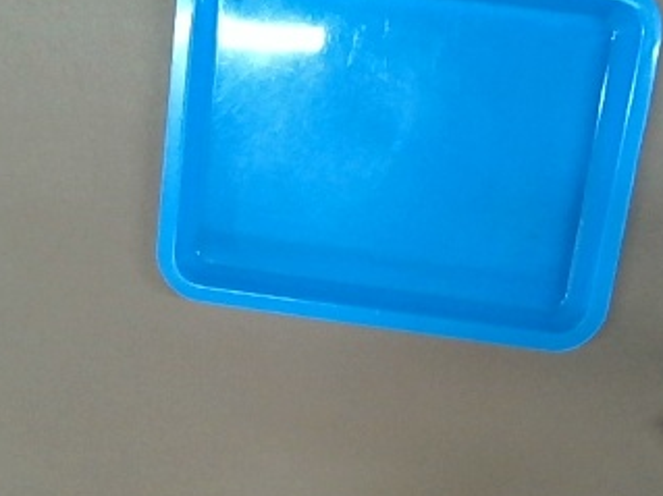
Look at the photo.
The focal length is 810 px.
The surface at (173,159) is 2.6 centimetres above the tabletop.
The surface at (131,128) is 0.0 centimetres above the tabletop.
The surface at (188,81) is 2.2 centimetres above the tabletop.
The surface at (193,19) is 2.4 centimetres above the tabletop.
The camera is 60.6 centimetres above the tabletop.
